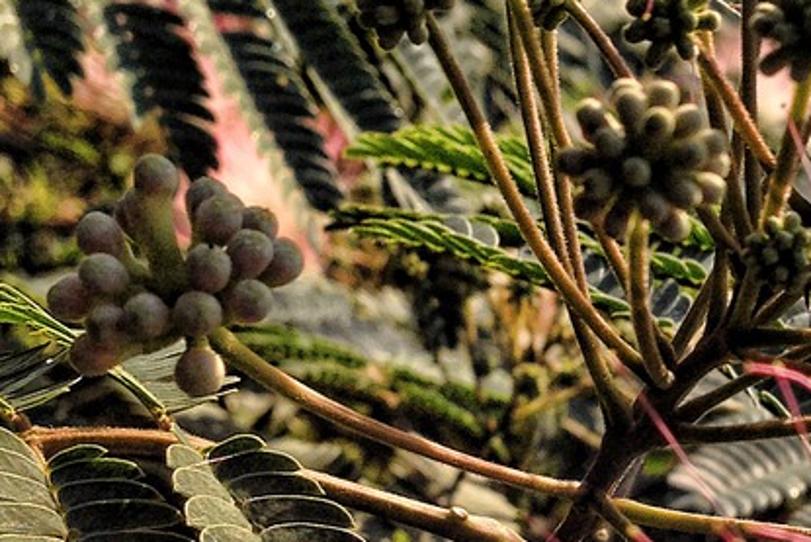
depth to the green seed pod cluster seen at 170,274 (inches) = 5.7
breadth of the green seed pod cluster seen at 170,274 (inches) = 0.5
